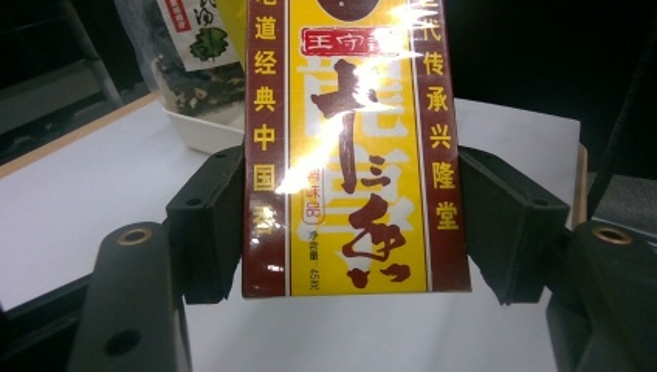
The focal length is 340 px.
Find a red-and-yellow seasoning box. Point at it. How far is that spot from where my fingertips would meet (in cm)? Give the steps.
Where the fingertips would meet: pixel (343, 171), depth ≈ 10.8 cm
Red-and-yellow seasoning box: pixel (354, 216), depth ≈ 8.1 cm
Forward = object depth − fingertip depth = 8.1 − 10.8 = -2.7 cm
Right of the fingertips ≈ 0.1 cm
Down from the fingertips ≈ 1.2 cm
Total distance = √(forward² + right² + down²) = √((-2.7)² + 0.1² + 1.2²) = 3.0 cm
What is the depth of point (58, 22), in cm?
152.0
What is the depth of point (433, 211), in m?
0.082
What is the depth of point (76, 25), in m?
1.398
